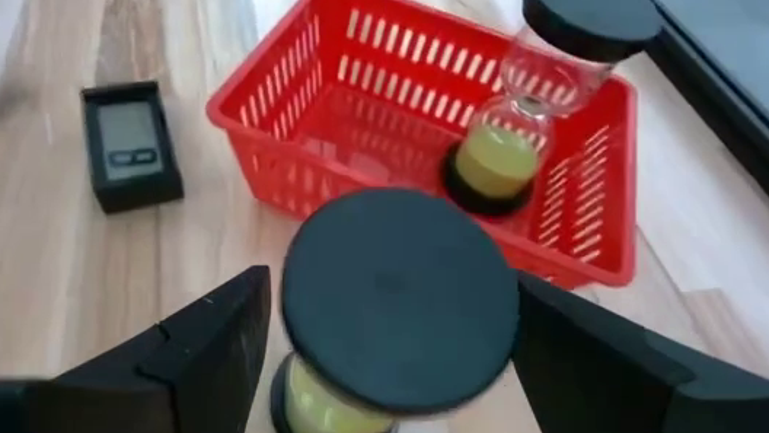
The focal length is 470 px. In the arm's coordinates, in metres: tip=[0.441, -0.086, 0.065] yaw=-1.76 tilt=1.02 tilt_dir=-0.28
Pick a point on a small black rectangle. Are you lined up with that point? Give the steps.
Small black rectangle: at (131, 155)
Where the gripper would land if it went straight down: (387, 286)
Error right in the picture ~ -0.093 m
Error up in the picture ~ 0.089 m
Picture right, in the arm's axes = (cos(yaw), sin(yaw)) = (cos(-1.76), sin(-1.76)) = (-0.188, -0.982)
Picture up, in the arm's axes = (-sin(yaw), cos(yaw)) = (0.982, -0.188)
Move = error right * picture right + error up * picture up = -0.093 * (-0.188, -0.982) + 0.089 * (0.982, -0.188) = (0.105, 0.075) m
Target = tip + move = (0.441, -0.086) + (0.105, 0.075) = (0.546, -0.011) m
Length of the move = sqrt(0.105**2 + 0.075**2) = 0.129 m
Lined up (within 0.02 m)? 0.129 >= 0.02, so no
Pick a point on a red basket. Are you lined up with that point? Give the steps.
Red basket: at (342, 108)
Where the gripper would land if it went straight down: (387, 286)
Error right in the picture ~ 0.000 m
Error up in the picture ~ 0.145 m
Picture right, in the arm's axes = (cos(yaw), sin(yaw)) = (cos(-1.76), sin(-1.76)) = (-0.188, -0.982)
Picture up, in the arm's axes = (-sin(yaw), cos(yaw)) = (0.982, -0.188)
Move = error right * picture right + error up * picture up = 0.000 * (-0.188, -0.982) + 0.145 * (0.982, -0.188) = (0.142, -0.027) m
Target = tip + move = (0.441, -0.086) + (0.142, -0.027) = (0.583, -0.113) m
Length of the move = sqrt(0.142**2 + (-0.027)**2) = 0.145 m
Lined up (within 0.02 m)? 0.145 >= 0.02, so no
